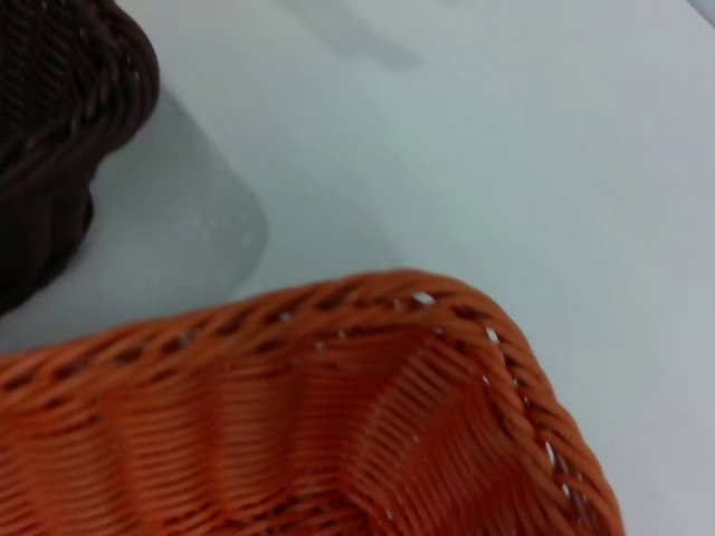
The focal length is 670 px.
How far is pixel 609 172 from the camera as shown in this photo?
342mm

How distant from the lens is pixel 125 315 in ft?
0.84

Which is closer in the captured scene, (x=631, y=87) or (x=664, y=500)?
(x=664, y=500)

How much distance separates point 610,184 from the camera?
1.110ft

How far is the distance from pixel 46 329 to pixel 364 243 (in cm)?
12.8

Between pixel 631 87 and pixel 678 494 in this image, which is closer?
pixel 678 494

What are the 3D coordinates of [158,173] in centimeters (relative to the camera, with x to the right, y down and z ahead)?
(-8.8, -4.1, 28.9)

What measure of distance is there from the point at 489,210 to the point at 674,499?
14.2cm

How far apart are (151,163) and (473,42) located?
0.602 ft

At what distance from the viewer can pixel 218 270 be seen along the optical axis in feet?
0.90

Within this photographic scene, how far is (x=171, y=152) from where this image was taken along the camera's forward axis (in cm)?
29.6

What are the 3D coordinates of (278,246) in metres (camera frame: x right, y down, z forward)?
(-0.036, -0.010, 0.283)

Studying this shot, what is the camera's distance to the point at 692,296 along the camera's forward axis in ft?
1.04

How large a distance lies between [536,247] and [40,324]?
0.21m

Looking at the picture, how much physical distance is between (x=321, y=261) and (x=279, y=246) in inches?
0.73

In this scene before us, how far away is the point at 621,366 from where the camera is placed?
0.29 m

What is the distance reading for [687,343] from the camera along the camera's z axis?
30.4cm

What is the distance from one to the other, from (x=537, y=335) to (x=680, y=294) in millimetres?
79

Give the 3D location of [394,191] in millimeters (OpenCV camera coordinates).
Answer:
(14, -36, 308)

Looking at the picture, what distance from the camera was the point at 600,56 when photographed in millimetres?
381
